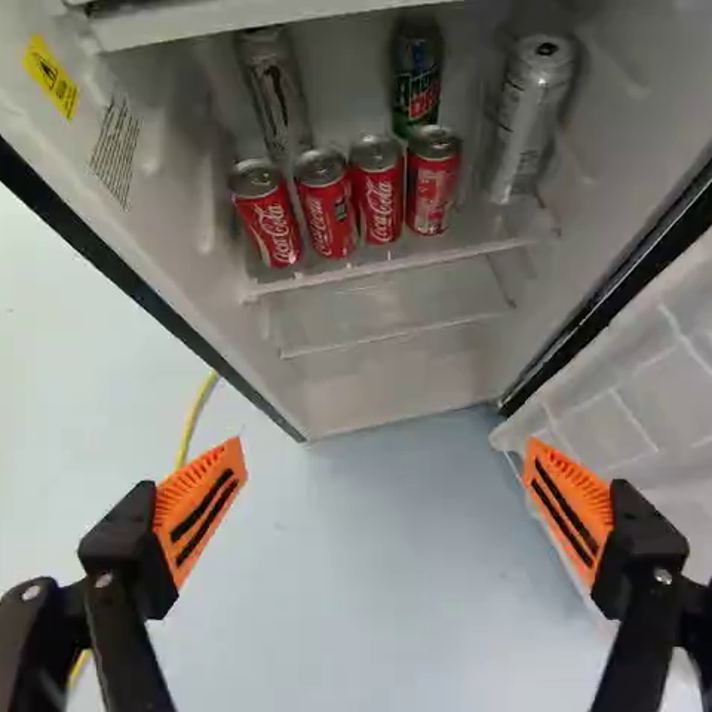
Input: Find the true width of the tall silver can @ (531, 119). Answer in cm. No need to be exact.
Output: Something like 6 cm.
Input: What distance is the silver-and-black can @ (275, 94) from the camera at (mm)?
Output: It's 398 mm away.
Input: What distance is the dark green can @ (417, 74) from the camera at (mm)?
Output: 433 mm.
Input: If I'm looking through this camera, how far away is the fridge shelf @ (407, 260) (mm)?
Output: About 431 mm.
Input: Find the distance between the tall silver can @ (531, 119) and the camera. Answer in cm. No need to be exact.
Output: Somewhere near 36 cm.
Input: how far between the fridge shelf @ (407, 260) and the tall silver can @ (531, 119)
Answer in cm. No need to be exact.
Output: approx 19 cm
